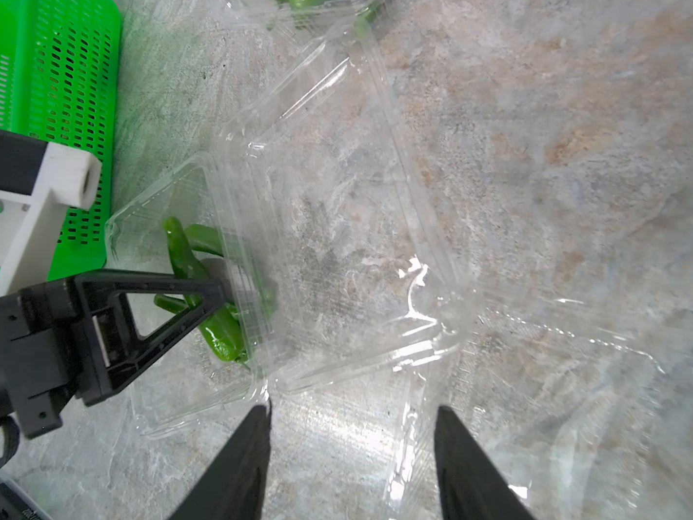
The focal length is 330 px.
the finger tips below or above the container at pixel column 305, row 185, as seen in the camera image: below
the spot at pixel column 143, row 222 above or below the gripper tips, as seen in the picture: above
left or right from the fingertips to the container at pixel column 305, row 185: left
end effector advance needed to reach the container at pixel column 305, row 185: 195 millimeters
